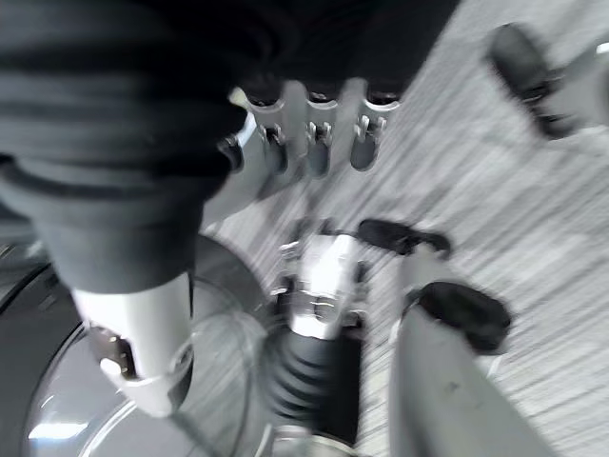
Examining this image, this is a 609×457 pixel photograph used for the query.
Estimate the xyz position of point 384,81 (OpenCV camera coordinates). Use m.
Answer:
(0.026, -0.044, 0.082)

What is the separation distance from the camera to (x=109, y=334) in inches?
3.48

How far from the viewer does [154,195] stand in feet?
0.212

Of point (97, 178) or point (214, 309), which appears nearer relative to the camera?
point (97, 178)

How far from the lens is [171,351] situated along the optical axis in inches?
4.34

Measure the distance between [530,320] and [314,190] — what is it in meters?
0.509

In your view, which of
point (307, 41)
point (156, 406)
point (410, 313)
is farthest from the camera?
point (410, 313)

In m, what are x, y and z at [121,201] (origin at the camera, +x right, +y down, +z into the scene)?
(-0.035, -0.008, 0.062)

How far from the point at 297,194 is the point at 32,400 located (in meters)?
0.559

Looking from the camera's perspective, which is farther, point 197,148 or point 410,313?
point 410,313

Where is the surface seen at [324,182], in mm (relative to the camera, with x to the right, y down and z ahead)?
(77, -132, 659)

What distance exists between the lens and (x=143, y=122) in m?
0.053

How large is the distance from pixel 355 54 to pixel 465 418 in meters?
0.192

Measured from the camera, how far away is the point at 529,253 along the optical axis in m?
0.562

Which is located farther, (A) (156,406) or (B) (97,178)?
(A) (156,406)

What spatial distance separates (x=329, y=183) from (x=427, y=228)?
0.223 metres

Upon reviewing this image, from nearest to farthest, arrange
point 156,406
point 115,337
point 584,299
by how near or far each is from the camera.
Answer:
point 115,337 < point 156,406 < point 584,299

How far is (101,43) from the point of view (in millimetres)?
43

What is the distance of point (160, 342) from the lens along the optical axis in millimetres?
103

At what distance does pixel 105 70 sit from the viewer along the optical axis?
0.046 metres

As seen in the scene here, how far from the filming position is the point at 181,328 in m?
0.108

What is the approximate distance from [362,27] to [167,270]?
0.075 m
